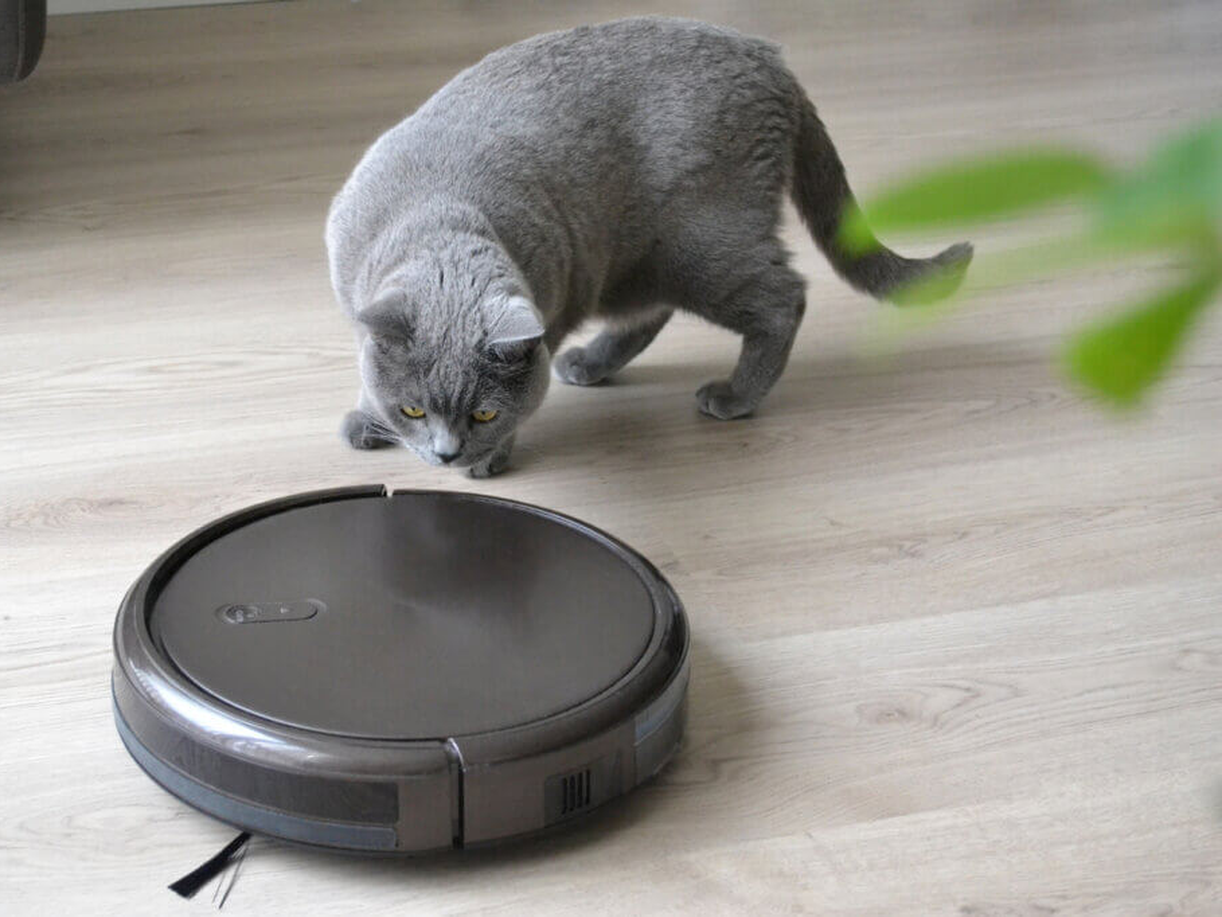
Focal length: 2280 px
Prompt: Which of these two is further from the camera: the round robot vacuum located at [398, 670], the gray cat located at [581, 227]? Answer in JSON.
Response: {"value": "gray cat"}

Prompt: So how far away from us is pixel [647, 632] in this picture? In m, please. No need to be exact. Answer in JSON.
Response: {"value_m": 1.29}

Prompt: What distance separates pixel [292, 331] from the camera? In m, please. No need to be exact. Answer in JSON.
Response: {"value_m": 1.76}

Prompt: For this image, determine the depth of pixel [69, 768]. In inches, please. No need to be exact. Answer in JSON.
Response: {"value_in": 50}

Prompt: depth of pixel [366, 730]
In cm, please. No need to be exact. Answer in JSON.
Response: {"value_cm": 120}

